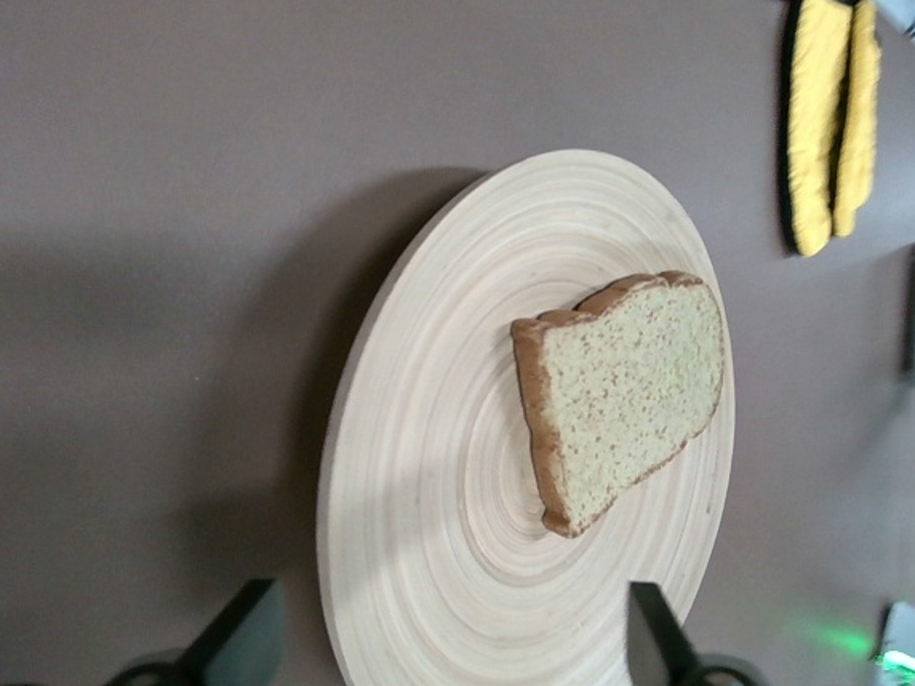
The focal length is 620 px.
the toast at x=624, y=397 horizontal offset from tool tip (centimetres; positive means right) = +8.0
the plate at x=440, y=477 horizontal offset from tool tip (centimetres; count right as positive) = -1.2
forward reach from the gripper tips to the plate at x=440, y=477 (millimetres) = 106
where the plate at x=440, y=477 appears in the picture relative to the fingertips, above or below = above
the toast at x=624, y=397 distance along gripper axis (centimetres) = 17.2
